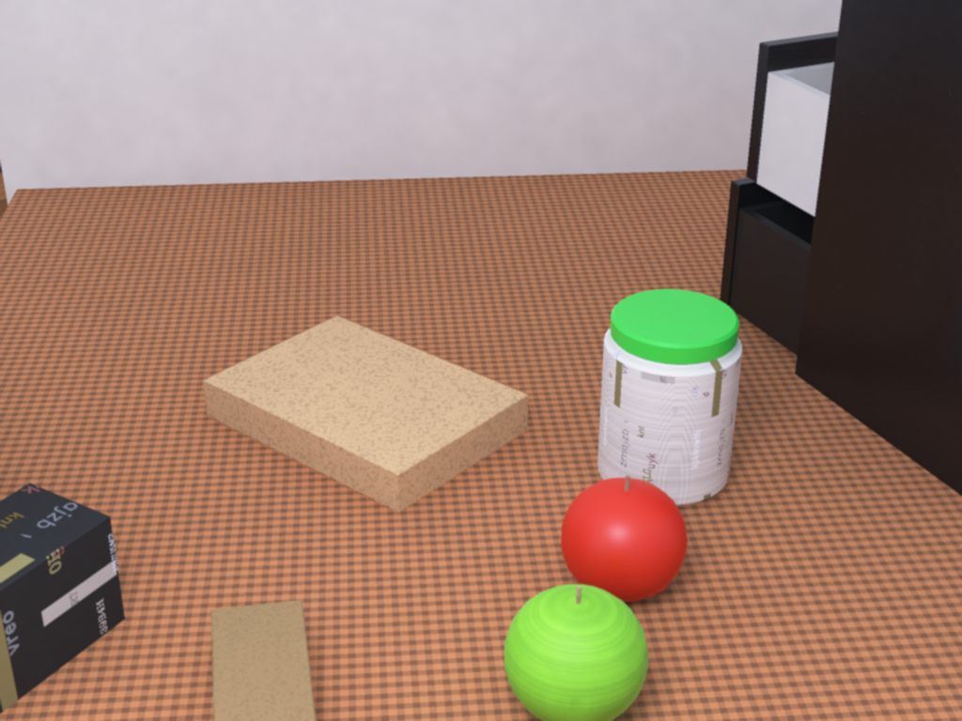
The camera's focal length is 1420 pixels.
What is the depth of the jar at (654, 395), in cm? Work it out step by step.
Actual span: about 8.7 cm
Edges: (601, 390), (736, 404)
Apparent span = sqrt((736 - 601)^2 + (404 - 390)^2) = 136 px
Depth = focal length * actual span / apparent span = 1420 * 8.7 / 136 = 90.8 cm
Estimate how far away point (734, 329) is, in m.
0.90
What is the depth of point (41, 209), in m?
1.38
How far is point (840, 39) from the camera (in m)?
0.97
